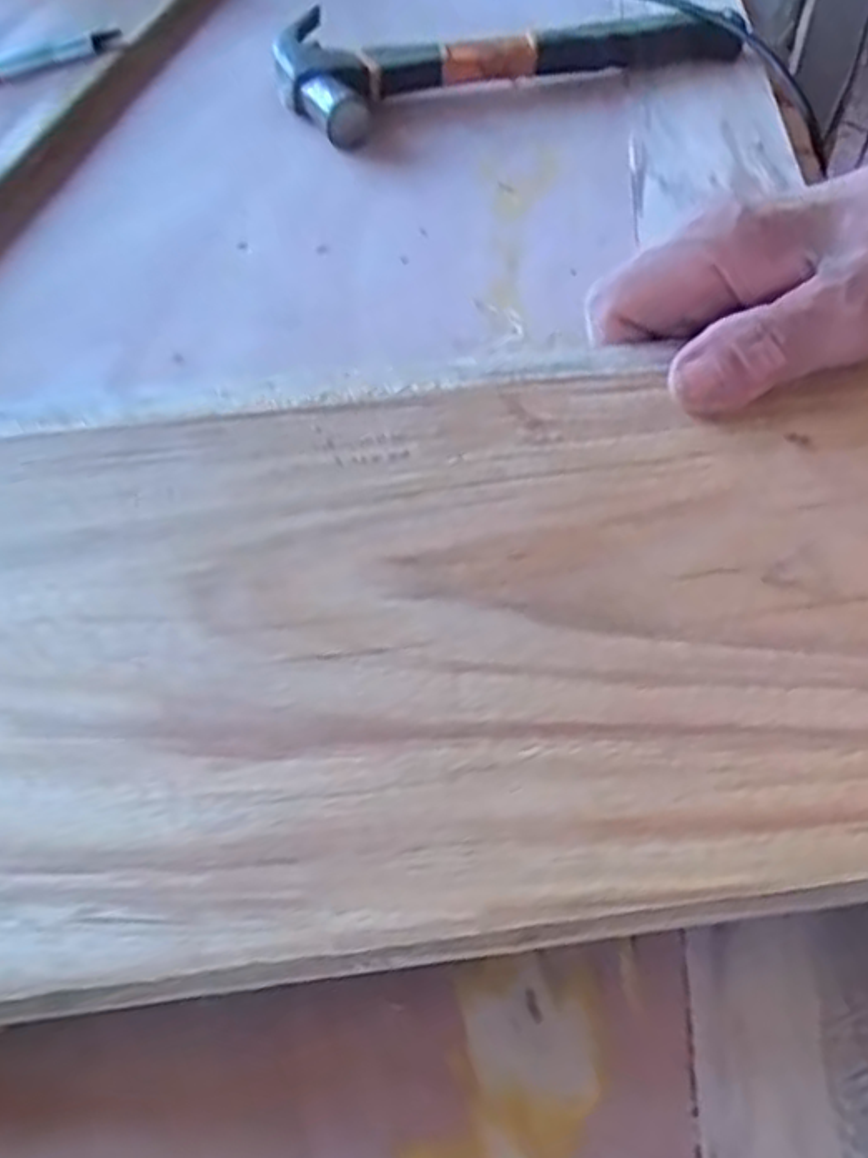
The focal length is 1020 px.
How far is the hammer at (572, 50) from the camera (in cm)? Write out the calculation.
Opposite edges: (273, 41), (744, 50)
Real size across the line of sight: about 29.4 cm
Size in pixels = sqrt((744 - 273)^2 + (50 - 41)^2) = 471 px
Depth = focal length * real size / size in pixels = 1020 * 29.4 / 471 = 63.7 cm
